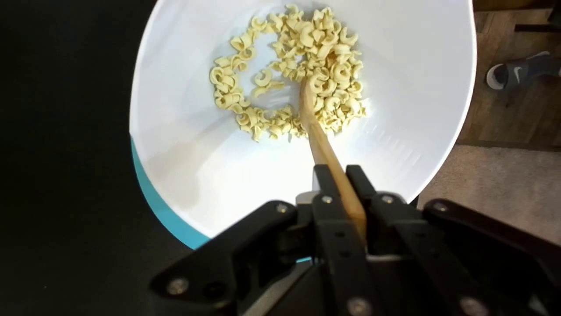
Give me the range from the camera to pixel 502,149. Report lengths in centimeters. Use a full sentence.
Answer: The distance between the lens and pixel 502,149 is 153.8 centimeters.
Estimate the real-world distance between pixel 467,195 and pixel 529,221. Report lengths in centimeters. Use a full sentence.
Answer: Pixel 467,195 and pixel 529,221 sit about 52.1 centimeters from each other.
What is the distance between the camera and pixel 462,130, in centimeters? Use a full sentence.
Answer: Relative to the camera, pixel 462,130 sits at a depth of 144.2 centimeters.
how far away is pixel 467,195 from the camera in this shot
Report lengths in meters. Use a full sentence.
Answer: Looking through the camera, pixel 467,195 is about 1.593 meters away.
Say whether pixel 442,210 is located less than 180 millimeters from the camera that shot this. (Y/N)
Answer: Y
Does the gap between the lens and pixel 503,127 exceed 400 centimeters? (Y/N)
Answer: N
